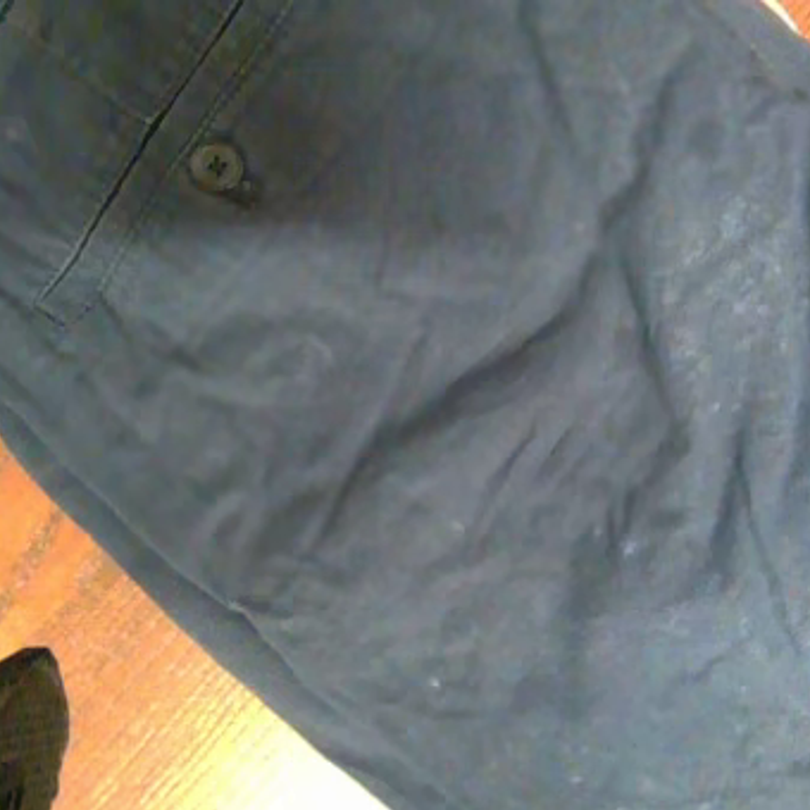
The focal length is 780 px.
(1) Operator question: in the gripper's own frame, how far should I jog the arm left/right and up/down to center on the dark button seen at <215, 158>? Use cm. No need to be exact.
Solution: It's 7 centimeters to the left and 5 centimeters up in the gripper's frame.
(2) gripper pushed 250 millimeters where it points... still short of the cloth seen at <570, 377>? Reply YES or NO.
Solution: NO
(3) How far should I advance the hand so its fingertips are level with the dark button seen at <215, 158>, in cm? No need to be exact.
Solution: About 17 centimeters along the axis.
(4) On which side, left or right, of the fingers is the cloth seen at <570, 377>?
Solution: Easy: right.
